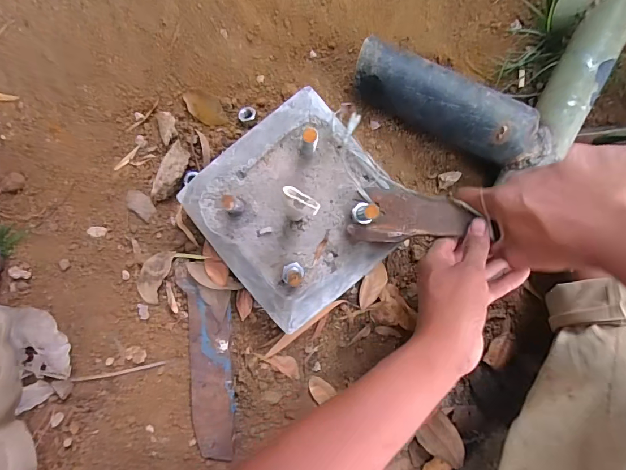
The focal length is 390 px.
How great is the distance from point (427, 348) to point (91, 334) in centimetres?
40.6

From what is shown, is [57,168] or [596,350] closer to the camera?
[596,350]

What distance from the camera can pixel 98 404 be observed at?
462 mm

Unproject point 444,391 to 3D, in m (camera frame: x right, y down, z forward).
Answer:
(0.107, 0.126, 0.314)

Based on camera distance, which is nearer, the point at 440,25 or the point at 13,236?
the point at 13,236

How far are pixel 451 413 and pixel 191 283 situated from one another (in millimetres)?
372

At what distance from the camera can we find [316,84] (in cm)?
52.8

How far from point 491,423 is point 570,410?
160 millimetres

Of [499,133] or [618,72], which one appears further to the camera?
[618,72]

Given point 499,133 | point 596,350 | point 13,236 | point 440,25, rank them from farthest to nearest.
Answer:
point 440,25
point 13,236
point 499,133
point 596,350

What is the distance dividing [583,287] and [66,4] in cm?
74.8

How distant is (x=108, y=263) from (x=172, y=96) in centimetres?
23.8

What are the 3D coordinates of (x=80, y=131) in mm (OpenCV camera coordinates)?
(-316, -140, 519)

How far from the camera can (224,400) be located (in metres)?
0.474

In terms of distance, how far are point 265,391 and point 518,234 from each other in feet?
1.112

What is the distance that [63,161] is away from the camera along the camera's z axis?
509 millimetres

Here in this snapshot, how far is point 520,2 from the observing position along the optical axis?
20.93 inches

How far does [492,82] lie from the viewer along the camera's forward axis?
20.52 inches

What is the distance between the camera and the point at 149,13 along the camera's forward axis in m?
0.527

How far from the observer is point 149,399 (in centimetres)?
47.3

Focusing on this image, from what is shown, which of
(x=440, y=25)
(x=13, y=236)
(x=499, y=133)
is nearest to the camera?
(x=499, y=133)

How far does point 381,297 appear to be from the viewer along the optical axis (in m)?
0.497

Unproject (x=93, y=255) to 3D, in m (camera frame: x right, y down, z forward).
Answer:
(-0.280, 0.026, 0.489)
